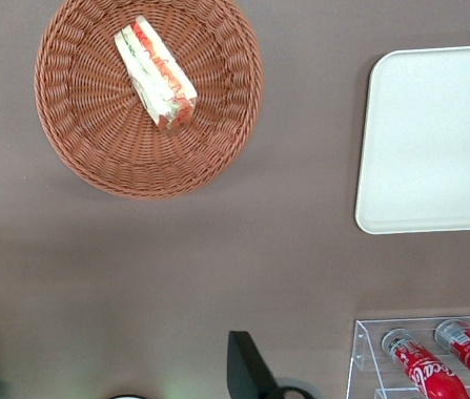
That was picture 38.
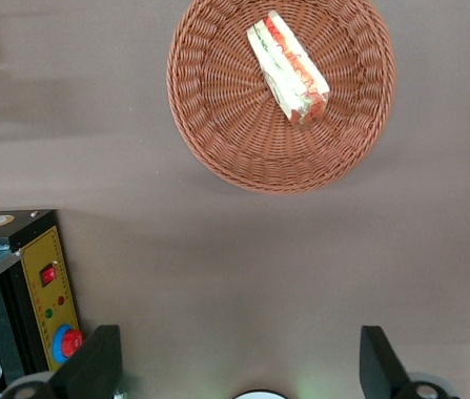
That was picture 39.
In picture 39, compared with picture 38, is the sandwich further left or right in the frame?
right
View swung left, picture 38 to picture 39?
yes
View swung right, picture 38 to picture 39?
no
